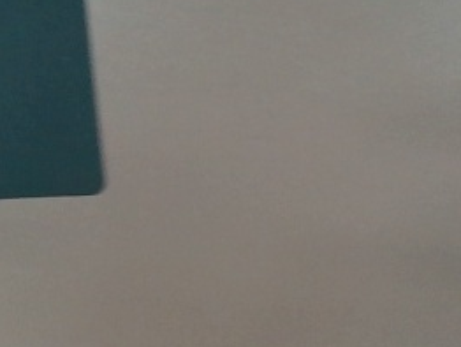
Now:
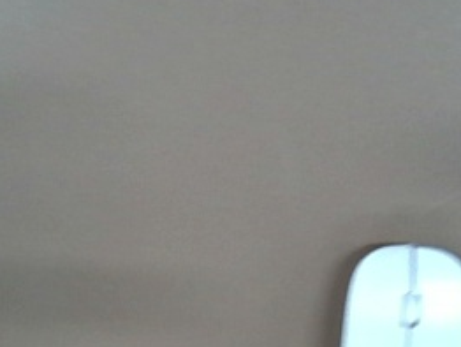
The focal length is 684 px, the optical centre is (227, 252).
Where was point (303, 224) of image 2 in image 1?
out of view
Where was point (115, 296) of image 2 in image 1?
[417, 231]
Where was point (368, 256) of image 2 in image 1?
out of view
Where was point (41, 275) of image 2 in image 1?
[368, 219]
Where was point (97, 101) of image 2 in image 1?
[417, 104]
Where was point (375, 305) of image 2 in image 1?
out of view
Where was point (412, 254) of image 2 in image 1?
out of view
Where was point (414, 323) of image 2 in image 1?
out of view
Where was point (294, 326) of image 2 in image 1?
out of view
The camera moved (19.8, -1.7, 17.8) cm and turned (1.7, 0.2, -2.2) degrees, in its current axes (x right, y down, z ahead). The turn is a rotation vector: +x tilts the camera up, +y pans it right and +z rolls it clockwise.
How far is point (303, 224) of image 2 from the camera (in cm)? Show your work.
Same point in image 1: out of view, so can't triangulate
Depth by eye ≈ 32.4 cm
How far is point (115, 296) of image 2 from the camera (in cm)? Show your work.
Same point in image 1: (417, 231)
Lens distortion: small
With the camera's turn undone = (417, 231) rotated by (-1.7, -0.2, 2.2) degrees = (415, 259)
Shift in x = 415 - 115 = 300 px
Pixels from centre = 415 - 227 = 188 px
Depth = (focal length · move right - pixels from centre · move ahead) / shift = (684 · 19.8 - 188 · 17.8) / 300 = (13543.2 - 3346.4) / 300 = 10196.8 / 300 = 34.0 cm
